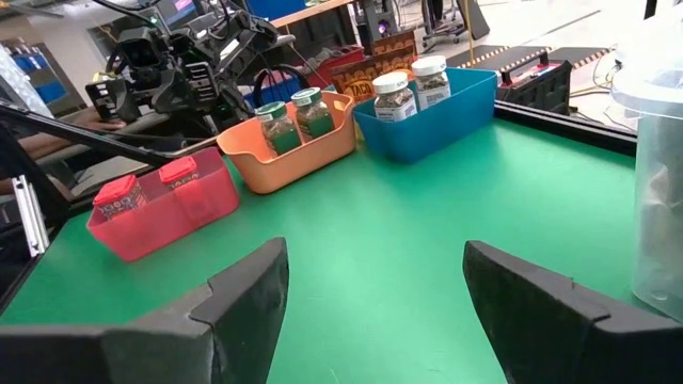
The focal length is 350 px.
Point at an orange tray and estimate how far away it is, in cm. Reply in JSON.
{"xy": [269, 172], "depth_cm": 48.4}
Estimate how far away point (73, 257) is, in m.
0.520
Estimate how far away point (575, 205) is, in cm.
32.1
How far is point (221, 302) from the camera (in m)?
0.065
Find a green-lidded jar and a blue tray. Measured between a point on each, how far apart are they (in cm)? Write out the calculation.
Green-lidded jar: at (279, 127), depth ≈ 48.4 cm
Blue tray: at (403, 140), depth ≈ 44.5 cm
Gap in the image plane ≈ 17.0 cm
Depth gap = 48.4 - 44.5 = 3.9 cm
Distance = √(gap in the image plane² + depth gap²) = √(17.0² + 3.9²) = 17.4 cm
